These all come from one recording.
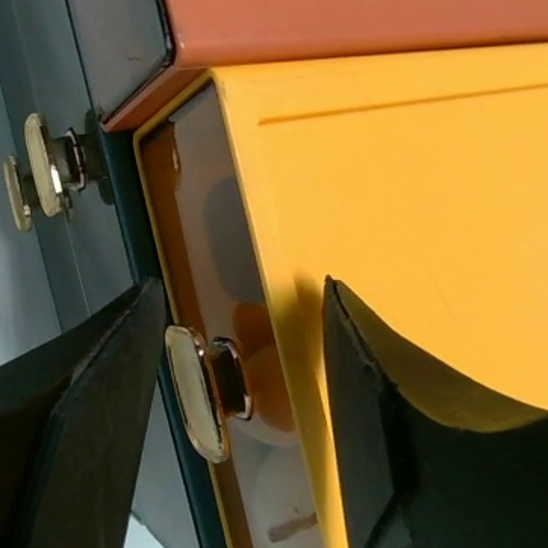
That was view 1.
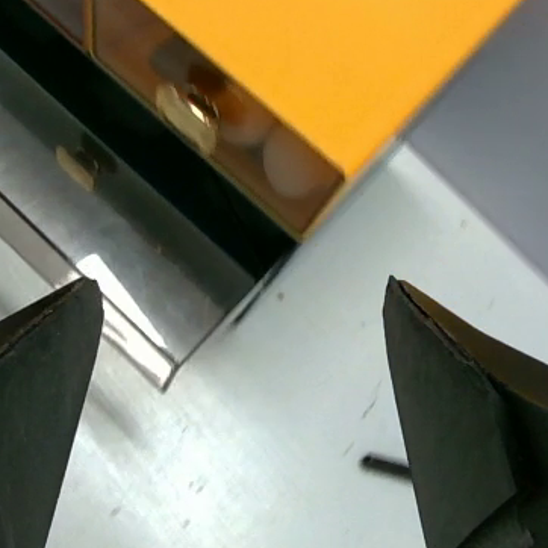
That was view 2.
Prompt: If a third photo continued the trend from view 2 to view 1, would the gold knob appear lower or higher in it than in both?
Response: Lower

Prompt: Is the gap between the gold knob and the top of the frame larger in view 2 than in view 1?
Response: No

